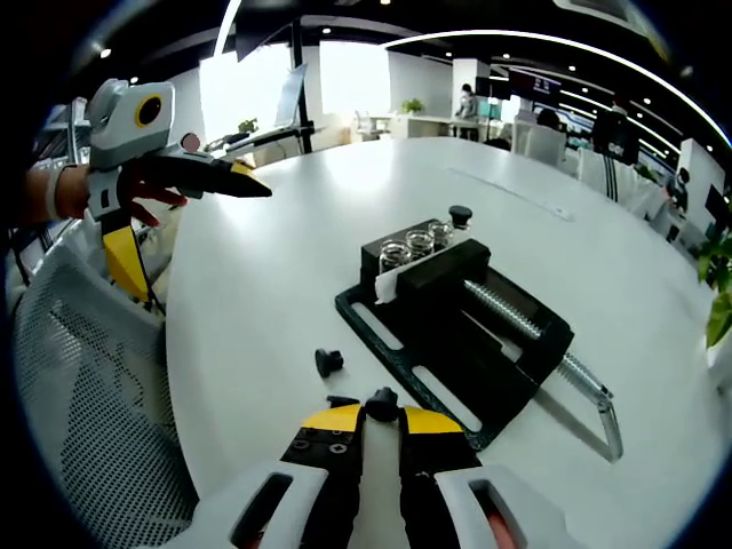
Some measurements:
In camera coordinates, the dark rubber stopper at column 459, row 214 has a depth of 0.169 m.
The depth gap between the loose stopper at column 329, row 363 and the farther point at column 567, row 222 is 0.176 m.
The black vise at column 464, row 312 sits 0.158 m from the camera.
The estimated depth of the point at column 523, row 151 from the camera is 1.502 m.
The vector from the black vise at column 464, row 312 to the loose stopper at column 329, row 363 has a length of 0.095 m.
Measured from the camera, the point at column 360, row 352 is 0.160 m away.
In this photo, of the point at column 466, row 249 and the point at column 416, row 125, the one closer to the camera is the point at column 466, row 249.
The point at column 350, row 116 appears at a camera distance of 3.811 m.
